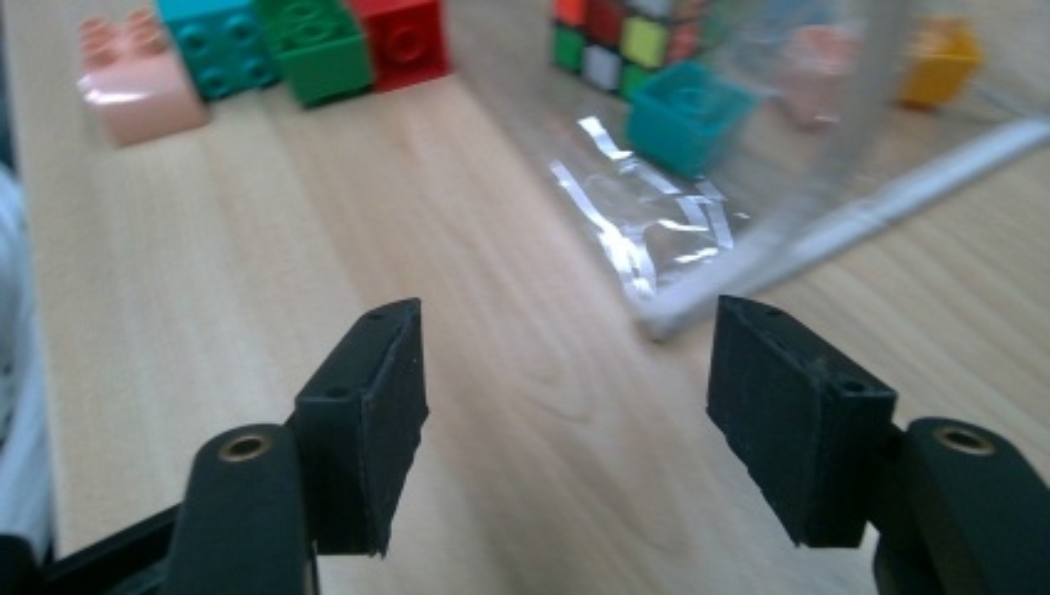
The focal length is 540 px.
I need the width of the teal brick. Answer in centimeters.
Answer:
I'd say 3cm.
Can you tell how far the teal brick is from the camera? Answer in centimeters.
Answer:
I'd estimate 18cm.
